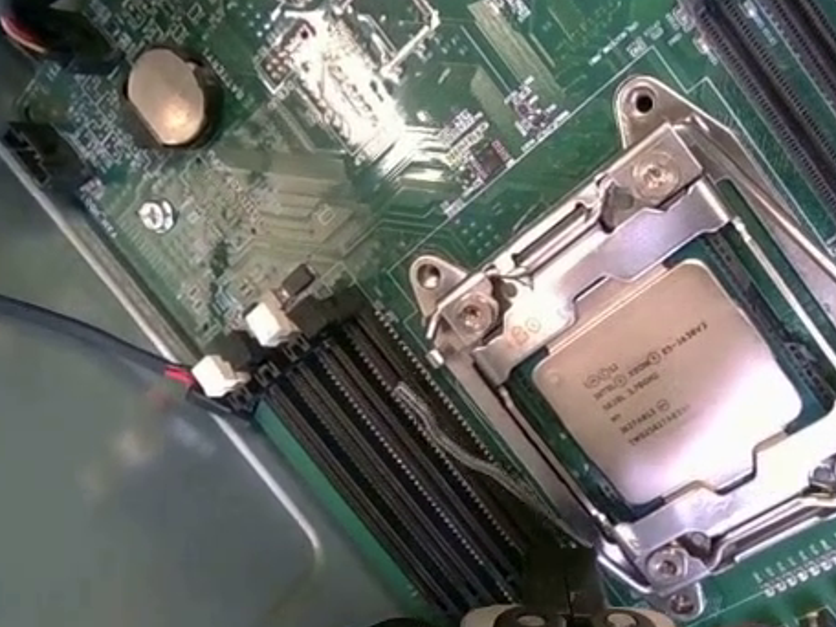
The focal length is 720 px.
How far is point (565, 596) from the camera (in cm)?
12.9
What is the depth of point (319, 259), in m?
0.166
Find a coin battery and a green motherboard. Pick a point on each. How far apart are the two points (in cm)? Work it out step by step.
Coin battery: at (167, 96), depth ≈ 15.8 cm
Green motherboard: at (378, 136), depth ≈ 15.4 cm
Gap across the image ≈ 4.9 cm
Depth gap = 15.8 - 15.4 = 0.4 cm
Straight-line distance = √(gap across the image² + depth gap²) = √(4.9² + 0.4²) = 4.9 cm
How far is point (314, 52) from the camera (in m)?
0.152
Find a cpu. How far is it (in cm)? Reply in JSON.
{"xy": [660, 389], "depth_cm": 14.6}
